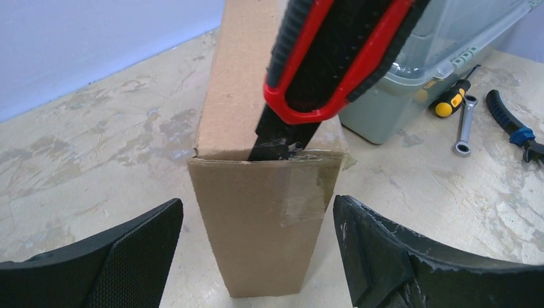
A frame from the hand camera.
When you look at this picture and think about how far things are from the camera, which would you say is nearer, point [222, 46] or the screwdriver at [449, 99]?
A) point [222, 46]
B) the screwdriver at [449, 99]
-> A
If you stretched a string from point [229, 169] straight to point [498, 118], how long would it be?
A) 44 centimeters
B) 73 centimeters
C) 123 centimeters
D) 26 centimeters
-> A
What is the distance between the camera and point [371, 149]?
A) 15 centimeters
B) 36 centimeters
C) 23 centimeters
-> B
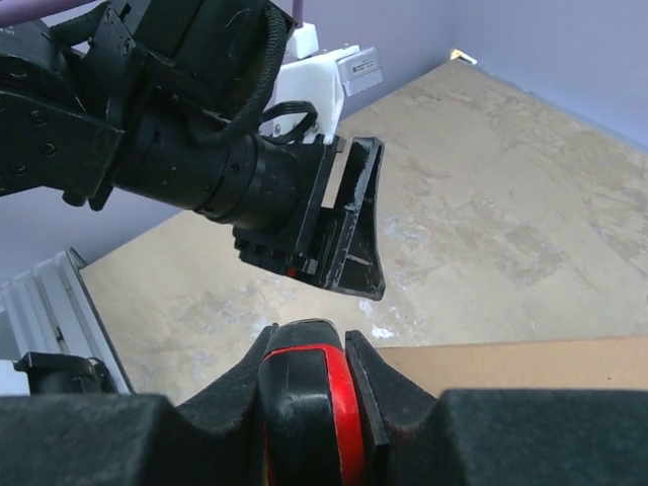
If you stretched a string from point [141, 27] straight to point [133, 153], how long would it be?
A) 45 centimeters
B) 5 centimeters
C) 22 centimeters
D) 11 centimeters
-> B
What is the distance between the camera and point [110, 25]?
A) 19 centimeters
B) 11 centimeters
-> A
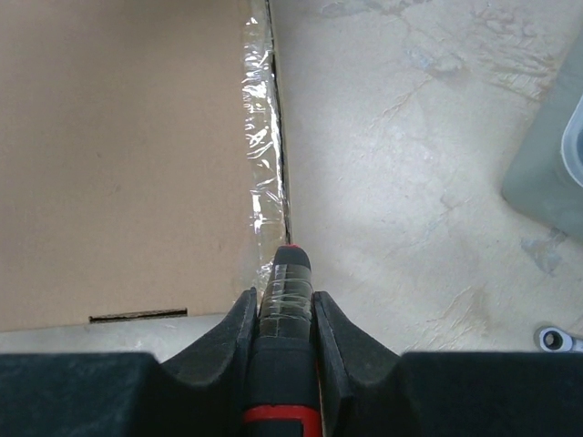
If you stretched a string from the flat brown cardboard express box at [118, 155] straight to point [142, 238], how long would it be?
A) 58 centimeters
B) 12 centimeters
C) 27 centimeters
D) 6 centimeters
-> D
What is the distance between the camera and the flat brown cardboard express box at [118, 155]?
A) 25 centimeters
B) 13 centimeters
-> A
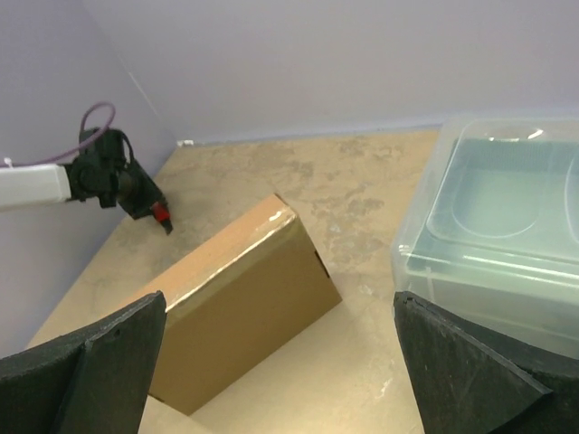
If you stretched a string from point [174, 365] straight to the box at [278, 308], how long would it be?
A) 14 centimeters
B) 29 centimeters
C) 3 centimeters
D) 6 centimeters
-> A
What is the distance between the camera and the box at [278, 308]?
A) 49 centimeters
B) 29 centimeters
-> A
